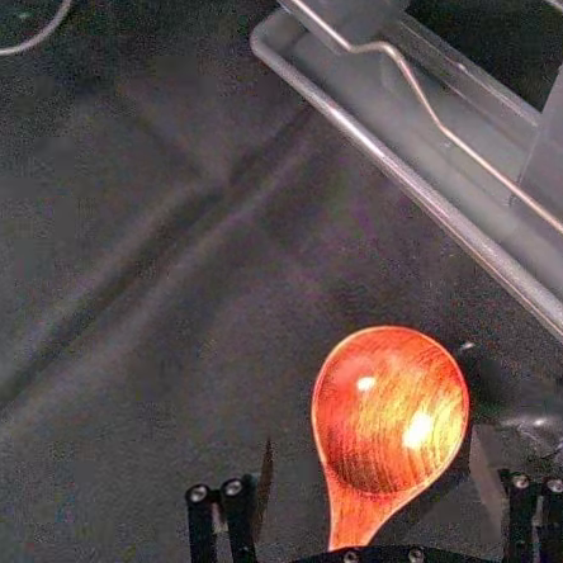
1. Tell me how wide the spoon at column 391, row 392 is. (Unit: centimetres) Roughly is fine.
6cm.
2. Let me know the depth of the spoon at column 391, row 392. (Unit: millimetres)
202mm.
